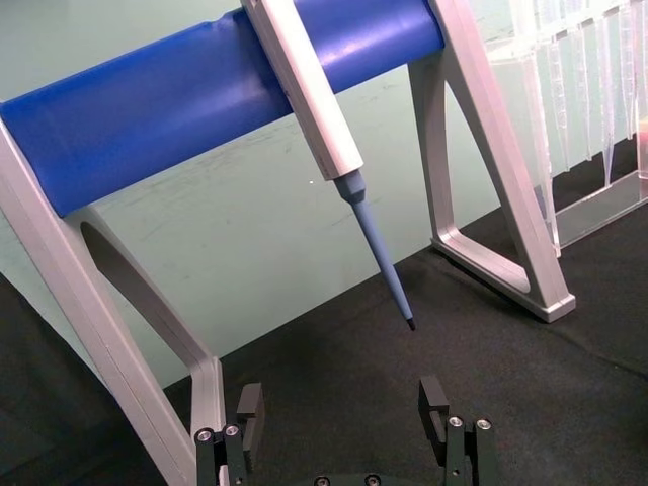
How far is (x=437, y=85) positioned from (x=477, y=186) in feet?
1.788

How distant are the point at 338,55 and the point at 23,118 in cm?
18.4

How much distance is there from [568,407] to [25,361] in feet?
2.091

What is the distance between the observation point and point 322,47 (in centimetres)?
24.1

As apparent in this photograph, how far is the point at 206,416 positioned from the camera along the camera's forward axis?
31.7 centimetres

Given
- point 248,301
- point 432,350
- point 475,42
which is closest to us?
point 475,42

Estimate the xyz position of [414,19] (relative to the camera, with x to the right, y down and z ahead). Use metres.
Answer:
(0.056, -0.137, 0.250)

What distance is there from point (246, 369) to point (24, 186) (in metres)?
0.234

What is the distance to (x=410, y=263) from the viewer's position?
40.8 cm

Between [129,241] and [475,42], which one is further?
[129,241]

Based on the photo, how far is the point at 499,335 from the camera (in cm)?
28.1

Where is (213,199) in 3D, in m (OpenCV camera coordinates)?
(-0.182, -0.060, 0.644)

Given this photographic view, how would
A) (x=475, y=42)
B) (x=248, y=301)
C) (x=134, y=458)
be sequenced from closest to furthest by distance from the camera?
(x=475, y=42) < (x=134, y=458) < (x=248, y=301)

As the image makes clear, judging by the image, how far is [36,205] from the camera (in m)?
0.218

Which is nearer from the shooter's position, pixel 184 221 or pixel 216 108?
pixel 216 108

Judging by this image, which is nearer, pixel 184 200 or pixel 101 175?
pixel 101 175

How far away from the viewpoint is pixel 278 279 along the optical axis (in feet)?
2.373

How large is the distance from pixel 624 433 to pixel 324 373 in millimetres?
194

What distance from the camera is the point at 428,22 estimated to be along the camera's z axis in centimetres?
25.2

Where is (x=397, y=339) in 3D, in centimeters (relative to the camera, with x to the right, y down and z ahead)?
(5.8, 8.3, 32.1)

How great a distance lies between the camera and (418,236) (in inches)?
31.54

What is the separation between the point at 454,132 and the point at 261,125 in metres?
0.594

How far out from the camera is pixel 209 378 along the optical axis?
0.363 meters
